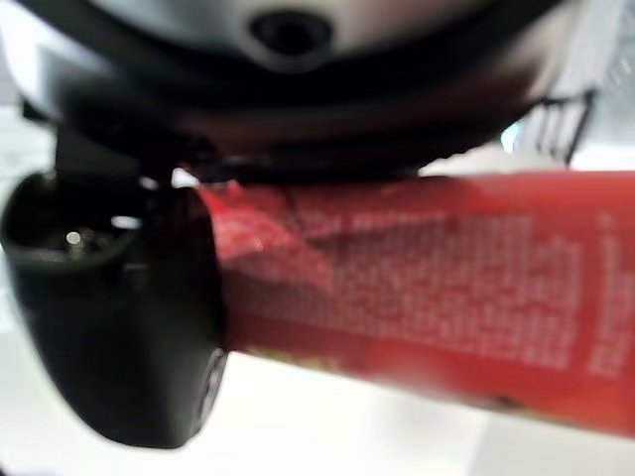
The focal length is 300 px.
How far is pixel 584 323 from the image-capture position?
0.186 feet

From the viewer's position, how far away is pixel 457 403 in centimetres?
7.4

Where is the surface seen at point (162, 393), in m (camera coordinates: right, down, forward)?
(-0.035, 0.033, 0.068)

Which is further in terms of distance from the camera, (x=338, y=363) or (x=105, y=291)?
(x=338, y=363)

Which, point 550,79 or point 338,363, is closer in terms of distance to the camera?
point 550,79

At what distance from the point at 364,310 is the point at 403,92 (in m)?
0.04

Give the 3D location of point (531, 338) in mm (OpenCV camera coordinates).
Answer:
(44, 19, 61)

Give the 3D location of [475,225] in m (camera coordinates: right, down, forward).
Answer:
(0.035, -0.005, 0.066)

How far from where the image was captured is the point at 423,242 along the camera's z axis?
0.217ft

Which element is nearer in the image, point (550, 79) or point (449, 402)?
point (550, 79)

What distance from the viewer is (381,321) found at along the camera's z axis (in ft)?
0.23

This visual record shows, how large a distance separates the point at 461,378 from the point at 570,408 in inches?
0.84

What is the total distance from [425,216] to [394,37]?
0.04 m

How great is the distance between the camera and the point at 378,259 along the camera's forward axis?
0.07m

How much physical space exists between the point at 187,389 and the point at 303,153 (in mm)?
63

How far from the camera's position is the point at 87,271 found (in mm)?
52

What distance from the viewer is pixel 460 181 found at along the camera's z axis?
7.1 centimetres

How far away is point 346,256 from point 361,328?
1.8 centimetres

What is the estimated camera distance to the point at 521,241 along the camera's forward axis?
6.3 cm

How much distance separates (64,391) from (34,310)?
0.073ft

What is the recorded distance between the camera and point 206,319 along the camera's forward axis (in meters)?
0.07
